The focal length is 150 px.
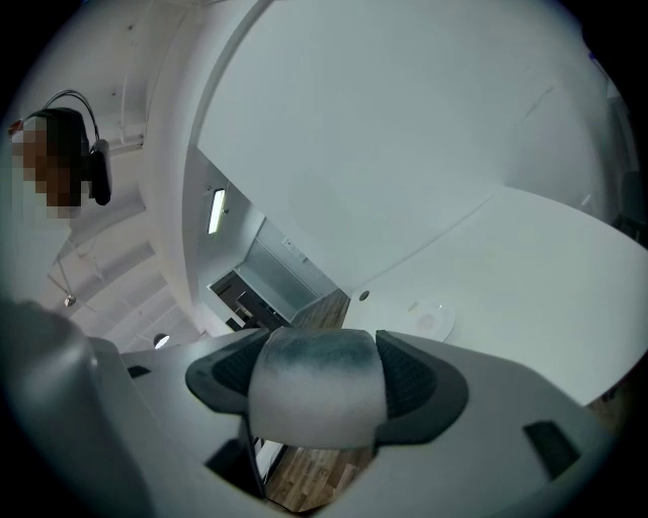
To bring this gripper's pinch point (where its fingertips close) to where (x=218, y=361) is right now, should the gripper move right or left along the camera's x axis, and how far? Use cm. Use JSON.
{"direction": "left", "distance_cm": 3.4}

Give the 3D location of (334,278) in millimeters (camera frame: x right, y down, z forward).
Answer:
(63, 117, 819)

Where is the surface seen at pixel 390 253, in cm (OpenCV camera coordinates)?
(29.0, -1.7, 62.5)

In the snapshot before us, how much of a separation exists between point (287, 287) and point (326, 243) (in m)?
4.450

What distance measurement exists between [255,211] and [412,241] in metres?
3.780

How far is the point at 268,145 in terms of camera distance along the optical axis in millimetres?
579

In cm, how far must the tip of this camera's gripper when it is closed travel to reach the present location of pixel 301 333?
2.4

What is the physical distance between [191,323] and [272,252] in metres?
3.702

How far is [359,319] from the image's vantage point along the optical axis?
1.804ft

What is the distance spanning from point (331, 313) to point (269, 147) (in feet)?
10.518

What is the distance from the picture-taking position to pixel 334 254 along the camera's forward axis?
742 millimetres

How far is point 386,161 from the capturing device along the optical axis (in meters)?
0.460

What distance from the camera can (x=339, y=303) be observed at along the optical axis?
3.326 m

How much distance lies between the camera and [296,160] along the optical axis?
576 millimetres

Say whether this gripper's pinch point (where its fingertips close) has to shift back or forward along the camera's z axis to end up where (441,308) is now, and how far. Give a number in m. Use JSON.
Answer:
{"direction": "forward", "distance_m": 0.187}

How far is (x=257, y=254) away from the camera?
4.537 metres

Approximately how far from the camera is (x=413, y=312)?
0.362 metres

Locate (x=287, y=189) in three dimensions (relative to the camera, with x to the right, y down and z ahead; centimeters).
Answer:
(-16.7, -31.4, 66.3)

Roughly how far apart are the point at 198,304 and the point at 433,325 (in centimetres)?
483.2

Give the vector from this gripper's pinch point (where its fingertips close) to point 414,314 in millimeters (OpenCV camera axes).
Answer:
(248, 97, 246)

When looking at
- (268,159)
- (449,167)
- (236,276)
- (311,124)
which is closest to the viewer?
(449,167)

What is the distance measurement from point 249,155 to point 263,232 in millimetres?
3543

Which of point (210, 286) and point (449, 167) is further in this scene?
point (210, 286)

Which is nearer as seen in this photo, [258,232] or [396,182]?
[396,182]

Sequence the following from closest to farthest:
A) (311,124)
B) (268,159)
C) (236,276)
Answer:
(311,124), (268,159), (236,276)

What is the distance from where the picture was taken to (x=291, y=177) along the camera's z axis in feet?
2.050
